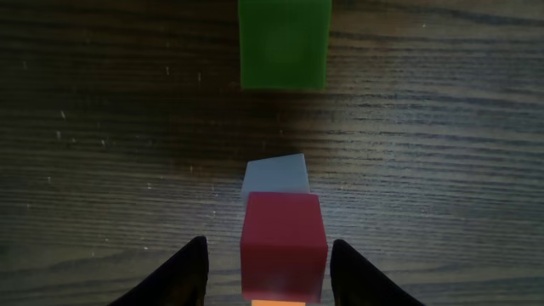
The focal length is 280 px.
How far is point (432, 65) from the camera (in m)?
0.104
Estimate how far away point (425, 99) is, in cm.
11.0
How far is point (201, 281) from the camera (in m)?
0.093
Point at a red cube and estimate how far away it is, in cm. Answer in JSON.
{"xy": [283, 246], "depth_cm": 7.9}
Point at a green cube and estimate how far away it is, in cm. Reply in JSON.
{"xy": [283, 42], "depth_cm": 7.8}
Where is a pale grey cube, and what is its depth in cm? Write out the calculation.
Position in the image: (274, 176)
Endpoints: (244, 180), (307, 172)
Size in pixels = √((307 − 244)² + (180 − 172)²) = 64 px
Real size ≈ 2.6 cm
Depth = focal length × real size ÷ size in pixels = 280 × 2.6 ÷ 64 = 11.4 cm
